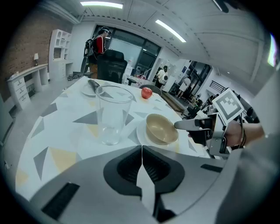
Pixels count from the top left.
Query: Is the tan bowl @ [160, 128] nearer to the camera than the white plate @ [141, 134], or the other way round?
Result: the white plate
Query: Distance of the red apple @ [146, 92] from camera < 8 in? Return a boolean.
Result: false
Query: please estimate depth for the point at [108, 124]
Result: 99 mm
